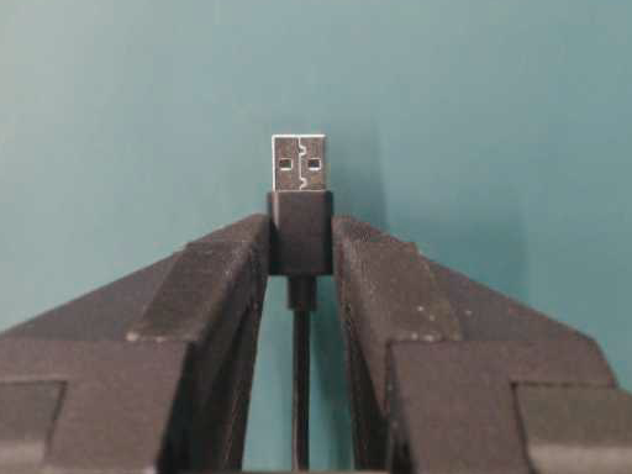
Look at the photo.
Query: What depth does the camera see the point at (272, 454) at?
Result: Depth: 7.3 inches.
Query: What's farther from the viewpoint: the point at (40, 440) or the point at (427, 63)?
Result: the point at (427, 63)
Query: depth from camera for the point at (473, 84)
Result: Maybe 7.7 inches.
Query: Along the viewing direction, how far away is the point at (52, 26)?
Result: About 7.9 inches.
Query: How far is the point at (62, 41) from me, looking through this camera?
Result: Roughly 7.9 inches.
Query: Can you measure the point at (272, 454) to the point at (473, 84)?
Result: About 4.0 inches apart.
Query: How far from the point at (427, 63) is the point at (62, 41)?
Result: Close to 3.6 inches.
